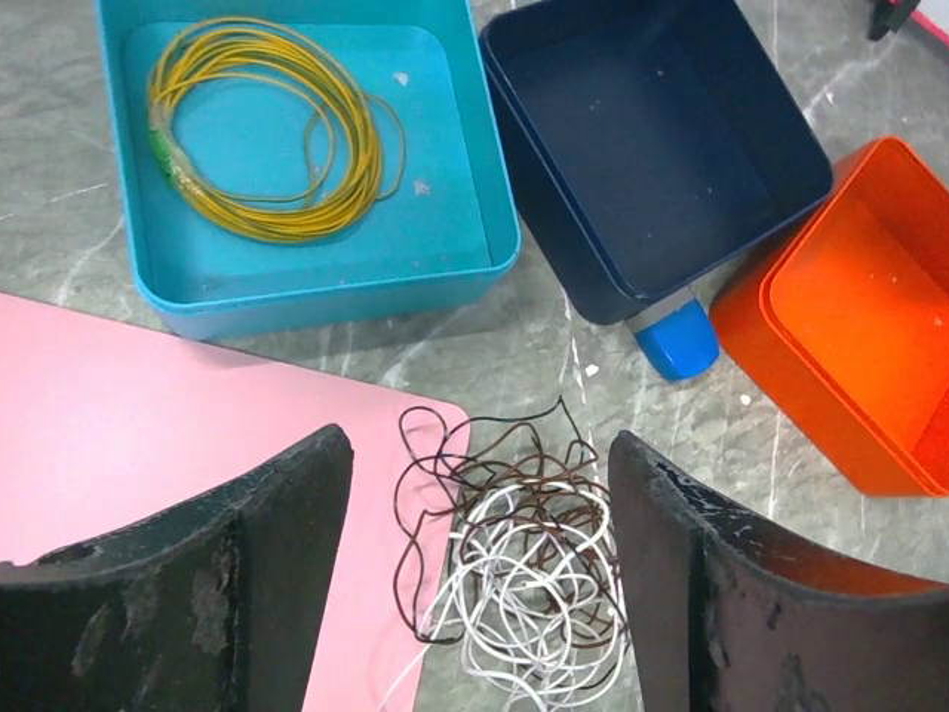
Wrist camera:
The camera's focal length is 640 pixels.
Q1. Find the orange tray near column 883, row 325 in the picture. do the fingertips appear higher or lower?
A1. lower

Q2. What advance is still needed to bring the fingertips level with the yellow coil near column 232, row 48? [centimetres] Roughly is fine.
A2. 27

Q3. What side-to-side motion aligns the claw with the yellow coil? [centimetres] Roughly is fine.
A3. 15 left

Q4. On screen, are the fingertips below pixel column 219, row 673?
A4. no

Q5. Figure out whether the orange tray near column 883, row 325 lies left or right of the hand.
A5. right

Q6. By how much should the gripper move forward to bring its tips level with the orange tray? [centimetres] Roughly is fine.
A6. 24

